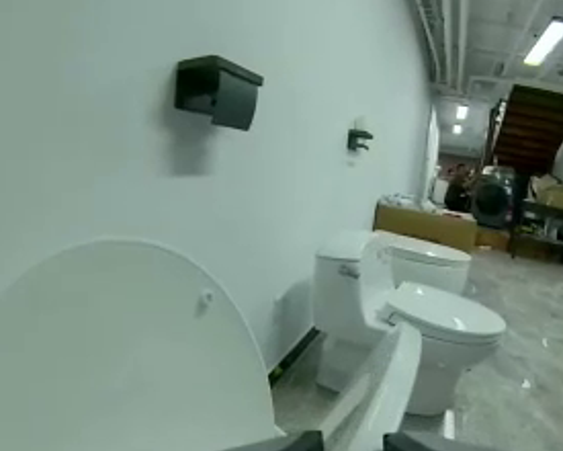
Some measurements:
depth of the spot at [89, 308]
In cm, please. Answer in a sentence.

The spot at [89, 308] appears at a camera distance of 24.2 centimeters.

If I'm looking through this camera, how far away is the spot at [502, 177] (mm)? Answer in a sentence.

The range from the camera to the spot at [502, 177] is 3751 millimeters.

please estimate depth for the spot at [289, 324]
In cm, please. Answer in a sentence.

The estimated depth of the spot at [289, 324] from the camera is 124.3 centimeters.

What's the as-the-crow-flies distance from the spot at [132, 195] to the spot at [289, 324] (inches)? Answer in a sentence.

The actual distance between the spot at [132, 195] and the spot at [289, 324] is close to 34.0 inches.

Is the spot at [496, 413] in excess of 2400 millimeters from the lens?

No

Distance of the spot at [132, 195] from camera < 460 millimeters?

No

